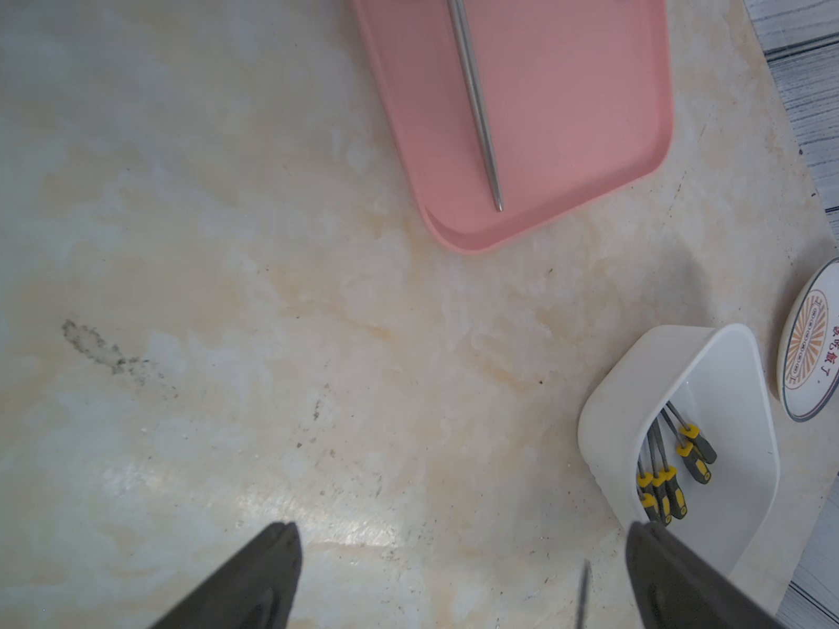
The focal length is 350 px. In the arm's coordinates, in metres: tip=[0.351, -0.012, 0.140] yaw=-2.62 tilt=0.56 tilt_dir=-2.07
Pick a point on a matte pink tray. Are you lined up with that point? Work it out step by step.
Matte pink tray: pixel (572, 60)
Where the gripper would land: (346, 382)
Error right in the image ≈ 0.155 m
Error up in the image ≈ 0.187 m
Image right, in the arm's axes = (cos(yaw), sin(yaw)) = (cos(-2.62), sin(-2.62)) = (-0.867, -0.498)
Image up, in the arm's axes = (-sin(yaw), cos(yaw)) = (0.498, -0.867)
Move = error right · image right + error up · image up = 0.155 · (-0.867, -0.498) + 0.187 · (0.498, -0.867) = (-0.041, -0.239) m
Goal = tip + move = (0.351, -0.012) + (-0.041, -0.239) = (0.310, -0.251) m
Length of the move = √((-0.041)² + (-0.239)²) = 0.242 m
Lined up (within 0.02 m)? 0.242 ≥ 0.02, so no
